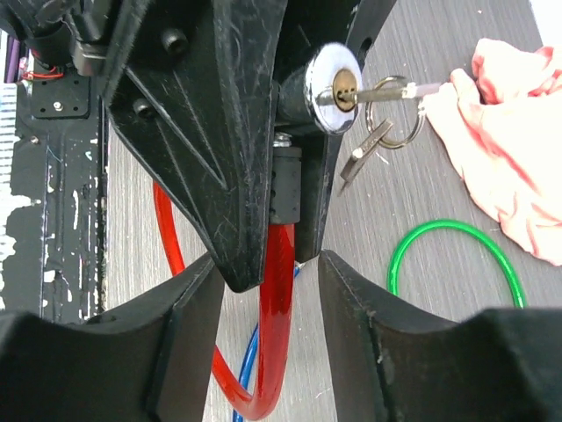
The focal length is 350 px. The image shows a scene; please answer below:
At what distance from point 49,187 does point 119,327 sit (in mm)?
446

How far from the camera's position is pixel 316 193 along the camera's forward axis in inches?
4.90

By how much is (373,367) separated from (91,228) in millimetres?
433

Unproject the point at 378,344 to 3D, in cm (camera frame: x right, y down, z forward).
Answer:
(2.0, 2.5, 6.6)

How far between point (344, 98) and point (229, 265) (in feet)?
0.21

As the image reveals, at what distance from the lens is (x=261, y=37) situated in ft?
0.28

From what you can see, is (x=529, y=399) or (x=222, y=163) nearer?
(x=529, y=399)

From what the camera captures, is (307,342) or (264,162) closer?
(264,162)

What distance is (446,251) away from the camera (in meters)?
0.47

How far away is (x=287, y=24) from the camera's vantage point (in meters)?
0.11

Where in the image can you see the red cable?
(277,335)

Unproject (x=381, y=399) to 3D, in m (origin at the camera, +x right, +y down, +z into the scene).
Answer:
(0.021, 0.037, 0.068)

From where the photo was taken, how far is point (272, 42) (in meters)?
0.09

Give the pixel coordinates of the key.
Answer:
[387, 90]

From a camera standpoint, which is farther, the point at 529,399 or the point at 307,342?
the point at 307,342

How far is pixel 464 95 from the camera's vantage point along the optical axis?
19.84 inches

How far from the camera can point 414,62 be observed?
542 millimetres

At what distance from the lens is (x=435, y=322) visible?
0.07 metres

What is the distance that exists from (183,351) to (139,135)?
0.07 meters
